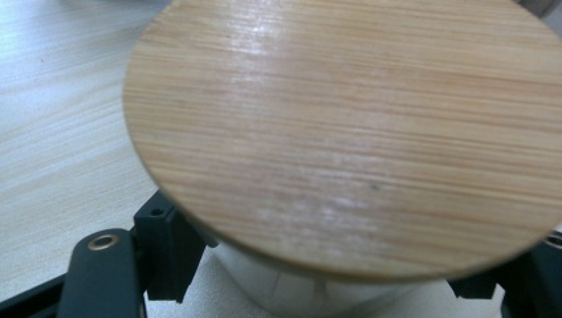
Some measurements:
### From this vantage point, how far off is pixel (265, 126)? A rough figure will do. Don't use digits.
sixty millimetres

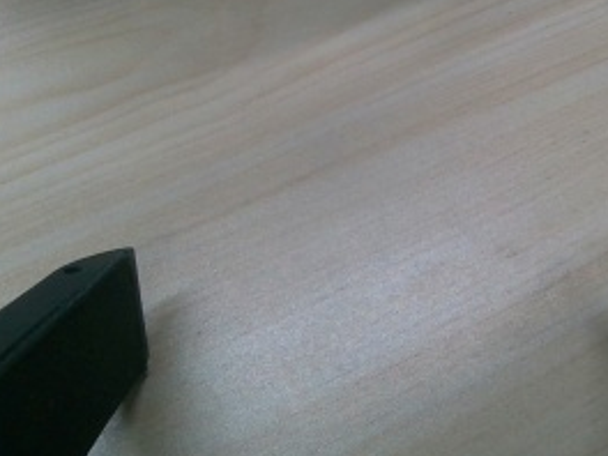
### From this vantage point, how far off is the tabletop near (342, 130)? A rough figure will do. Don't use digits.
one hundred twenty-two millimetres

